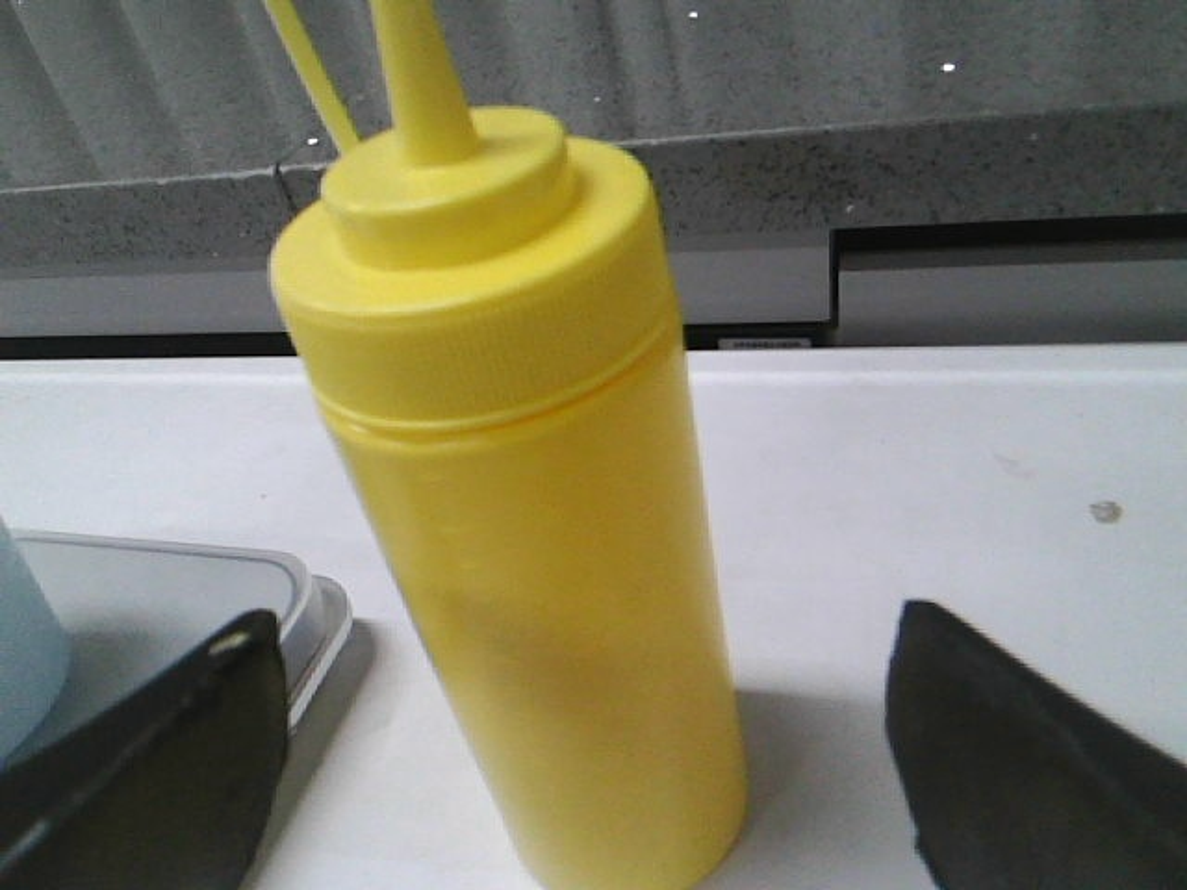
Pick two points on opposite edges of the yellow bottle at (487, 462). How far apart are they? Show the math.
Real size ≈ 5.5 cm
Endpoints: (367, 511), (685, 382)
Size in the image = √((685 - 367)² + (511 - 382)²) = 343 px
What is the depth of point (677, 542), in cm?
15.7
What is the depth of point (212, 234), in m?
0.410
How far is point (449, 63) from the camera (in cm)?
12.5
